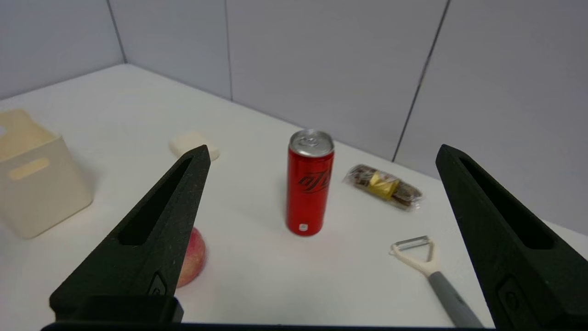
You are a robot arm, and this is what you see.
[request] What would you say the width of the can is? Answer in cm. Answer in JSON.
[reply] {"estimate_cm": 5.2}
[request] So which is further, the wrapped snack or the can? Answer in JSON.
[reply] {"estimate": "wrapped snack"}
